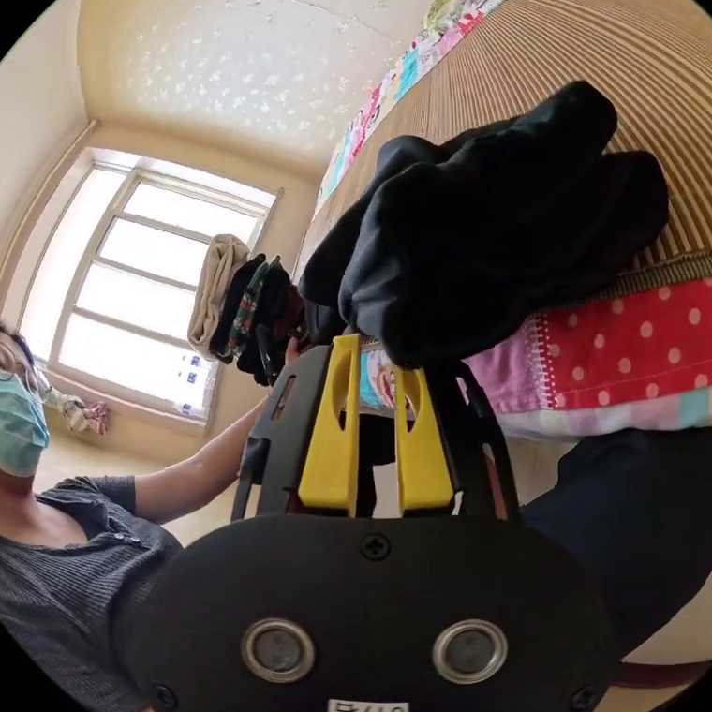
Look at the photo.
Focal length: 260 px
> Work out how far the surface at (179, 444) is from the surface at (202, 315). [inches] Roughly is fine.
58 inches.
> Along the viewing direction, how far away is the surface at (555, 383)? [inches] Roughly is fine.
5 inches.
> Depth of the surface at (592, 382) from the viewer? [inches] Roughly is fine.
5 inches.
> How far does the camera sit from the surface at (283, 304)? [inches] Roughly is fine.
30 inches.
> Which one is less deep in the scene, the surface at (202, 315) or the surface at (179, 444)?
The surface at (202, 315).
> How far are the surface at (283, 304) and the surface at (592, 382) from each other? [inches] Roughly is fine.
30 inches.
